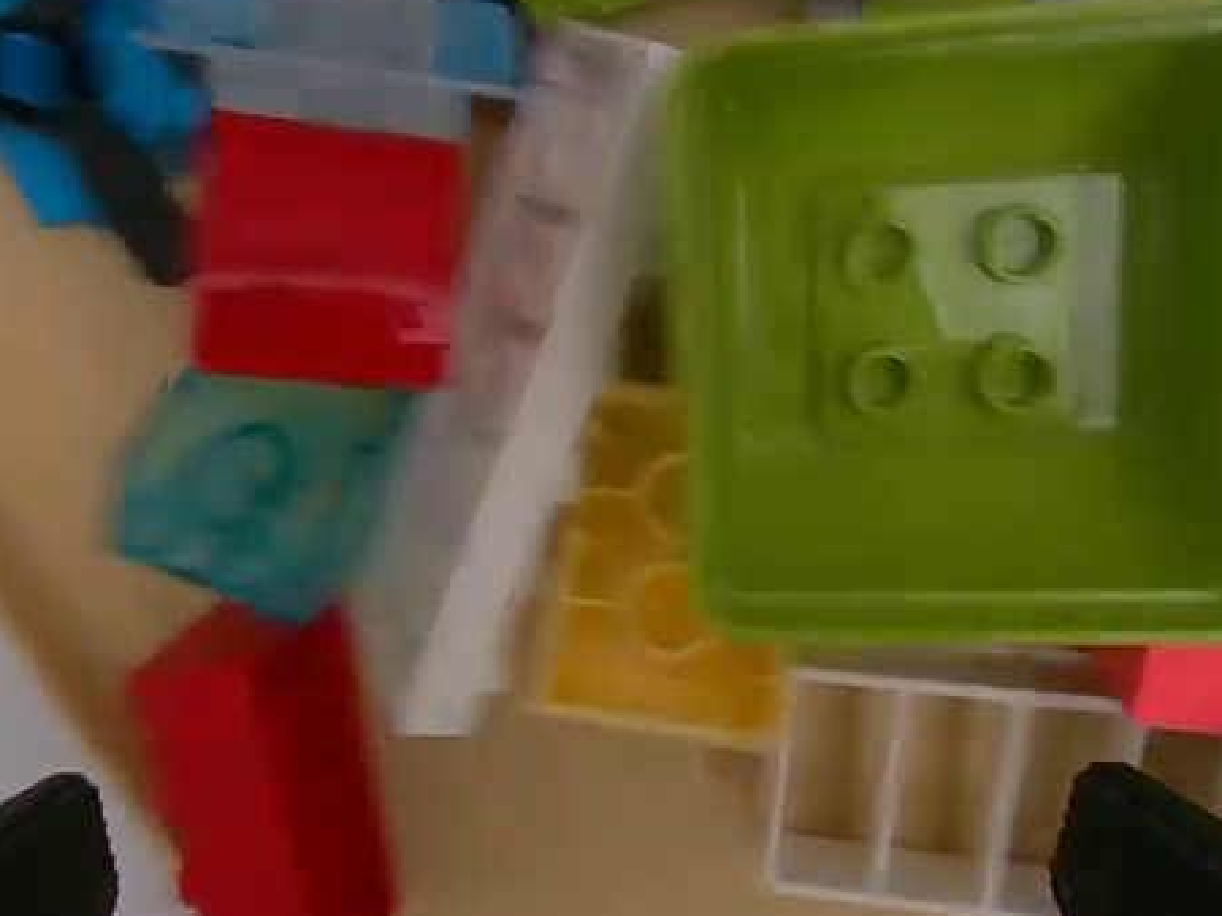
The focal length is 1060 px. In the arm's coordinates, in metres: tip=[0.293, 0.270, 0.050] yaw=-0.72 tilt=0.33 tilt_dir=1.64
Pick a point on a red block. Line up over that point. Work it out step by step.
Red block: pixel (275, 830)
Where the gripper would land: (669, 630)
Error right in the picture: about -0.058 m
Error up in the picture: about -0.036 m
Picture right, in the arm's axes = (cos(yaw), sin(yaw)) = (cos(-0.72), sin(-0.72)) = (0.752, -0.659)
Picture up, in the arm's axes = (-sin(yaw), cos(yaw)) = (0.659, 0.752)
Move = error right * picture right + error up * picture up = -0.058 * (0.752, -0.659) + (-0.036) * (0.659, 0.752) = (-0.067, 0.011) m
Target = tip + move = (0.293, 0.270) + (-0.067, 0.011) = (0.226, 0.281) m
Length of the move = sqrt((-0.067)^2 + 0.011^2) = 0.068 m
Lined up already (within 0.02 m)? 0.068 >= 0.02, so no
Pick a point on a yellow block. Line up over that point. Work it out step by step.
Yellow block: pixel (640, 627)
Where the gripper would land: (669, 630)
Error right in the picture: about -0.004 m
Error up in the picture: about 0.000 m
Picture right, in the arm's axes = (cos(yaw), sin(yaw)) = (cos(-0.72), sin(-0.72)) = (0.752, -0.659)
Picture up, in the arm's axes = (-sin(yaw), cos(yaw)) = (0.659, 0.752)
Move = error right * picture right + error up * picture up = -0.004 * (0.752, -0.659) + 0.000 * (0.659, 0.752) = (-0.003, 0.003) m
Target = tip + move = (0.293, 0.270) + (-0.003, 0.003) = (0.290, 0.273) m
Length of the move = sqrt((-0.003)^2 + 0.003^2) = 0.004 m
Lined up already (within 0.02 m)? 0.004 < 0.02, so yes
